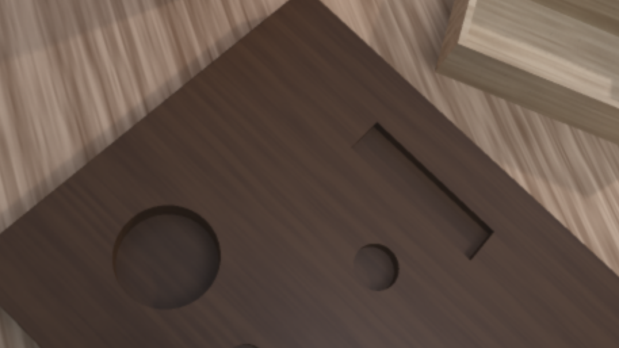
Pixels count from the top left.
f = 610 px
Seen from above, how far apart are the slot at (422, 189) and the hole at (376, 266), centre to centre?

0.029 m

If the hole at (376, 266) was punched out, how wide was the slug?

0.014 m

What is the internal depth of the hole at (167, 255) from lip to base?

0.010 m

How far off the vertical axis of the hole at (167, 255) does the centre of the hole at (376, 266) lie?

0.060 m

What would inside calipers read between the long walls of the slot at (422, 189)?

0.013 m

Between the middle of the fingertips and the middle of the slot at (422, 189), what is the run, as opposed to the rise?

0.072 m

